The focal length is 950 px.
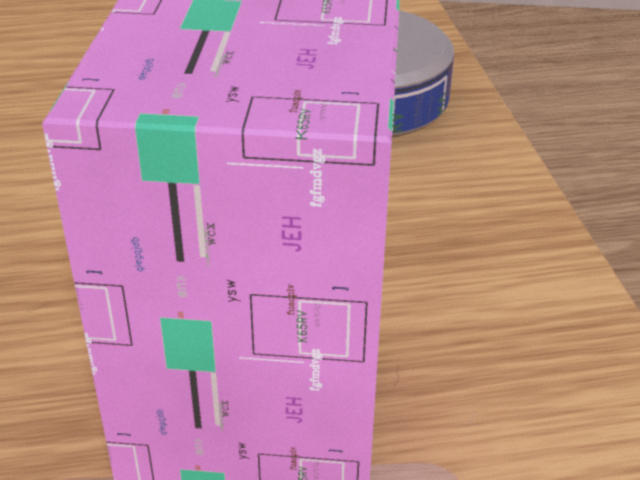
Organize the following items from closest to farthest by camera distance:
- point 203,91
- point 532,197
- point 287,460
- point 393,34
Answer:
point 203,91 < point 393,34 < point 287,460 < point 532,197

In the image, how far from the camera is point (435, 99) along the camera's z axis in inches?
18.38

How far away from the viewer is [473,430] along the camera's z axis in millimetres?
324

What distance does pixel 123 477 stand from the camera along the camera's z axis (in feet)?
0.79

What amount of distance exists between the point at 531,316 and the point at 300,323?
187 mm

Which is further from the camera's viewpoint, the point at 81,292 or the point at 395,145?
the point at 395,145

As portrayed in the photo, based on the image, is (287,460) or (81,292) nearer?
(81,292)

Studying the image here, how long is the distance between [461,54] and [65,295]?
277 mm

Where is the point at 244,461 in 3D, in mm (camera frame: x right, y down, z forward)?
(-19, 55, 234)

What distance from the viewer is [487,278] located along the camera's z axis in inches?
15.22

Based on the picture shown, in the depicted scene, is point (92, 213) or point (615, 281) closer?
point (92, 213)

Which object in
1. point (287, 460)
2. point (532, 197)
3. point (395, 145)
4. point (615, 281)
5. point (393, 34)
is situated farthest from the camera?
point (395, 145)

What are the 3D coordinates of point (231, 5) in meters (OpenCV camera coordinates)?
(-0.020, -0.054, 0.217)

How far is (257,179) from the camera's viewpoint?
0.593 ft

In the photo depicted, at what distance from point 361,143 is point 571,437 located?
0.615 ft

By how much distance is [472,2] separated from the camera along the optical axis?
2637 millimetres

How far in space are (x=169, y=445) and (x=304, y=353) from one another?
0.159 ft

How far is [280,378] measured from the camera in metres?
0.21

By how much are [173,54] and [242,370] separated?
0.07 m

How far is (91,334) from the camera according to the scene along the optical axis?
211 millimetres

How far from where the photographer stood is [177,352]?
0.21 metres

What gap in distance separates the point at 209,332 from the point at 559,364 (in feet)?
0.60

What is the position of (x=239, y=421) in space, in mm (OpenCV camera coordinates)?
(-19, 43, 225)
